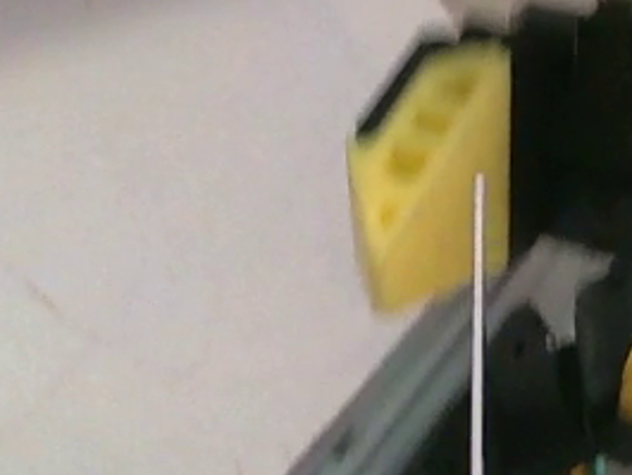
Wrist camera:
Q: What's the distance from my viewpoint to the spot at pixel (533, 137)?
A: 9.1 inches
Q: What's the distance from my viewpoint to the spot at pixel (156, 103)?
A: 17.9 inches
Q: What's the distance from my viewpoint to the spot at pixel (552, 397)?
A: 18.4 inches
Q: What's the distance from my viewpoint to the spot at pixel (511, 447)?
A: 18.9 inches
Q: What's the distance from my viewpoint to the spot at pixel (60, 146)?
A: 16.0 inches
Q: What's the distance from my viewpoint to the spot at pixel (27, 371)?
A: 14.0 inches
